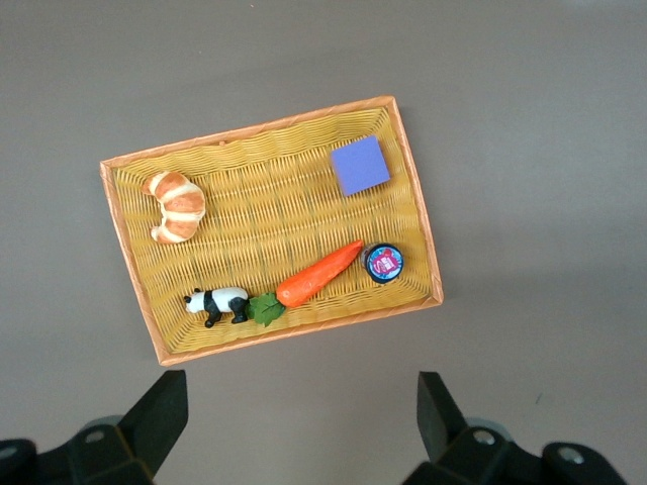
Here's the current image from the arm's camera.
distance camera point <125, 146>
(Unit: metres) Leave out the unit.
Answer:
0.565
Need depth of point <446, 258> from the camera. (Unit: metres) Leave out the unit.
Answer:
0.582
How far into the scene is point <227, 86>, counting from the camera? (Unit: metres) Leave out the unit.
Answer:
0.560
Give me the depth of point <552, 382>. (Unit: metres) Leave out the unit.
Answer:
0.598
